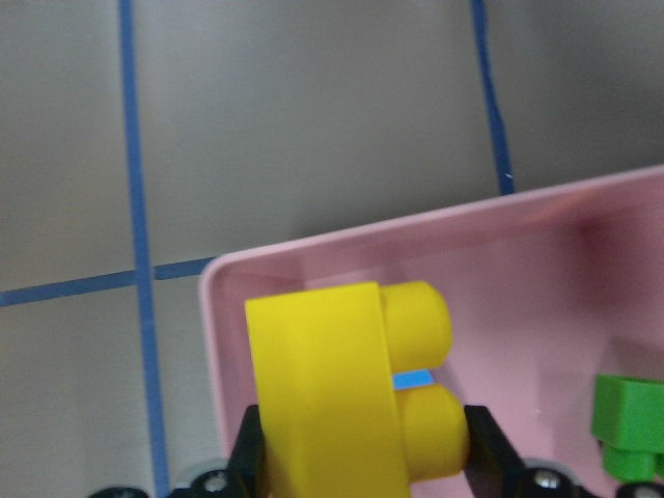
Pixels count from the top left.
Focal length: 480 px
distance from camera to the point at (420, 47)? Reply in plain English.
It's roughly 13.1 in from the lens.
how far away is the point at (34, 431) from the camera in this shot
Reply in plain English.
That's 12.3 in.
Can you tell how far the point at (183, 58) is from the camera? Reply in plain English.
13.4 in.
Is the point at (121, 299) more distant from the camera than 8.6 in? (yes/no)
yes
